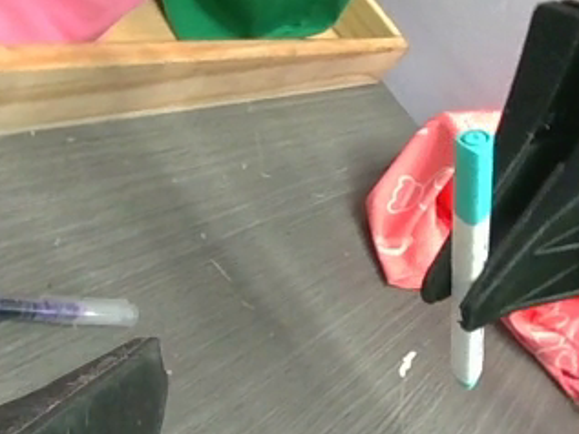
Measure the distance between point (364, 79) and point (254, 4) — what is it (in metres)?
0.176

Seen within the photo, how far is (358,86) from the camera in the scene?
28.35 inches

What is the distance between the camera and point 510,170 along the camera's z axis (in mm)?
261

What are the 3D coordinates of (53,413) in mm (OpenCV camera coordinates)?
(-33, 27, 102)

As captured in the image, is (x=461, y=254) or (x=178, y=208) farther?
(x=178, y=208)

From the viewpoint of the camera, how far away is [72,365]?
33.6 cm

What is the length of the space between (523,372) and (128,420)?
514 mm

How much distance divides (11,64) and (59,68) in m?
0.026

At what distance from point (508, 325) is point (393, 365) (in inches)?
6.51

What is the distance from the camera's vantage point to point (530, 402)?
0.559m

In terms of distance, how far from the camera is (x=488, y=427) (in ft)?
1.646

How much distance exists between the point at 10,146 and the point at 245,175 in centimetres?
16.1

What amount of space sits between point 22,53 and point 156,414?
271 millimetres

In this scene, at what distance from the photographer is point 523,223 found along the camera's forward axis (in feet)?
0.813

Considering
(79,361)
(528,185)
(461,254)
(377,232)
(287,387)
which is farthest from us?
(377,232)

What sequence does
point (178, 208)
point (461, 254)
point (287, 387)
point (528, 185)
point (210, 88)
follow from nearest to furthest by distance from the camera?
1. point (461, 254)
2. point (528, 185)
3. point (287, 387)
4. point (178, 208)
5. point (210, 88)

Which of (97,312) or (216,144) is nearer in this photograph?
(97,312)

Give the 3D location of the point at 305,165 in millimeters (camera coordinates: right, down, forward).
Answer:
(14, -40, 567)

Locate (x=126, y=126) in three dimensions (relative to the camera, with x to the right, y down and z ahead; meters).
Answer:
(-0.099, -0.055, 0.465)

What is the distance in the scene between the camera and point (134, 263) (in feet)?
1.306

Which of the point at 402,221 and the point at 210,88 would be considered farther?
the point at 402,221

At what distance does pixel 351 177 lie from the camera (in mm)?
600

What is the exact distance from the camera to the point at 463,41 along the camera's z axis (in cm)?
74.9
